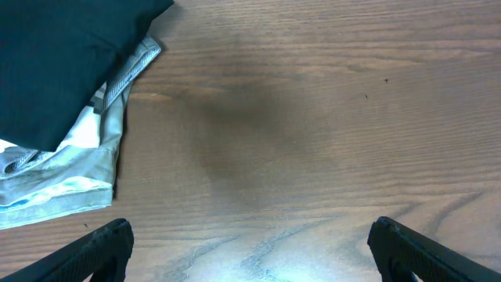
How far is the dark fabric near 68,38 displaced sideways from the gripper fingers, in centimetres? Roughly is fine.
left 18 centimetres
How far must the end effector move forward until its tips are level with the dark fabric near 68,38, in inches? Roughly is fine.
7 inches
